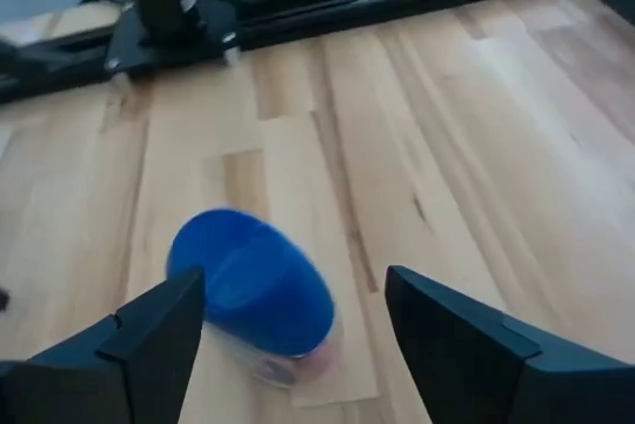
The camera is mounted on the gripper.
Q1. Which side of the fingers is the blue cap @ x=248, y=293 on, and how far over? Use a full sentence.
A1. The horizontal offset in the image from the tool tip to the blue cap @ x=248, y=293 is 0.6 in to the left.

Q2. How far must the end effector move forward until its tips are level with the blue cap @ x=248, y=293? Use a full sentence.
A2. In the pointing direction, the distance still to close between the jaws and the blue cap @ x=248, y=293 is 0.3 in.

